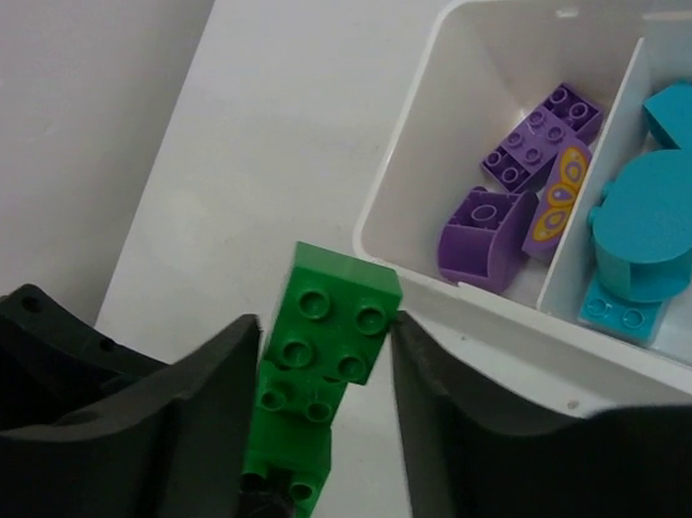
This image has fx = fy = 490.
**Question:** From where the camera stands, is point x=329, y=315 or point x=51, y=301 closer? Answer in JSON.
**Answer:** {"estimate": "point x=329, y=315"}

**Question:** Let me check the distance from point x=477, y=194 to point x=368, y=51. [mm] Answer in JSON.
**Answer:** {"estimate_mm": 201}

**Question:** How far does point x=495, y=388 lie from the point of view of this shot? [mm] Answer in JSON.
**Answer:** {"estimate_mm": 88}

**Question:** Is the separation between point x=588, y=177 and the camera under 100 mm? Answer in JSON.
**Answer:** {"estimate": false}

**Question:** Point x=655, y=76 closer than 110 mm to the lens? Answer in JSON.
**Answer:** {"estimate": false}

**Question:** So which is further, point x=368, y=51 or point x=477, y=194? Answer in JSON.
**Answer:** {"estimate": "point x=368, y=51"}

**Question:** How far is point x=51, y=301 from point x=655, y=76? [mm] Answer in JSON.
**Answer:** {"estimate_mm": 280}

